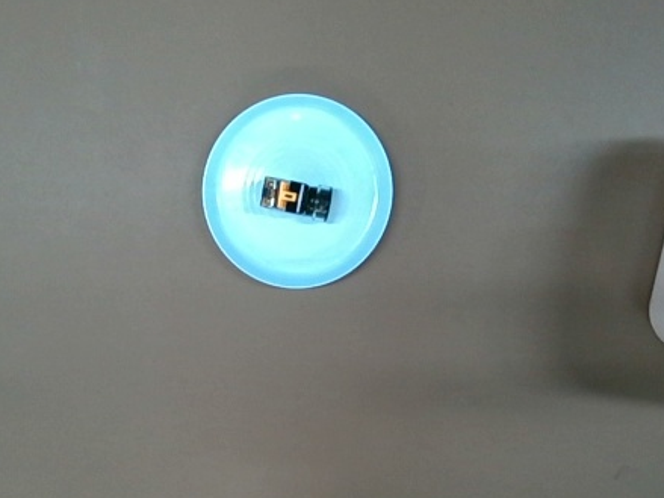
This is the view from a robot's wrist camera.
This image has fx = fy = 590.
The distance from the camera to the blue plate is 571 millimetres.
The width across the blue plate works out to 185 millimetres.
